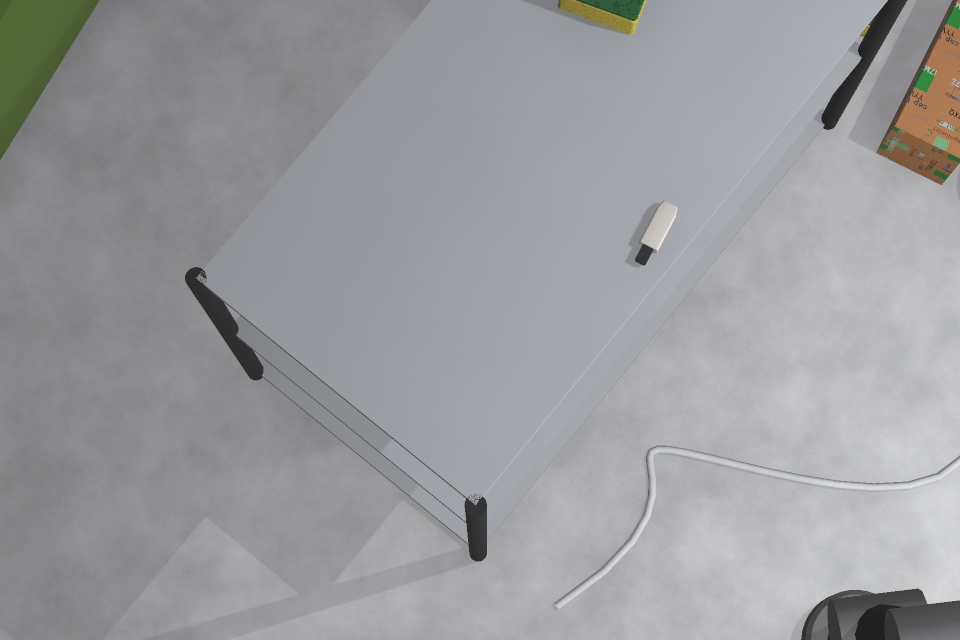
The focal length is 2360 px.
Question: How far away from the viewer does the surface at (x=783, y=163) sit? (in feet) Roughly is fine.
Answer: 7 ft

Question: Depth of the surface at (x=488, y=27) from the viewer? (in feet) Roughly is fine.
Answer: 5 ft

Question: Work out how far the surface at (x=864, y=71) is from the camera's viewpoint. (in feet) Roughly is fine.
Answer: 6 ft

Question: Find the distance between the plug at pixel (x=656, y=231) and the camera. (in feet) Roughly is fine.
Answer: 5 ft

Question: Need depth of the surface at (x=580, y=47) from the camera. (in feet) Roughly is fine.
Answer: 5 ft

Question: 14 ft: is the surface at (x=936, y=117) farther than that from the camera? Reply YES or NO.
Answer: NO

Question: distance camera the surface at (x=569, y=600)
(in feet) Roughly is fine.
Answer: 6 ft

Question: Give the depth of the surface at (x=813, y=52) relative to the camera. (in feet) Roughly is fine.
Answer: 5 ft

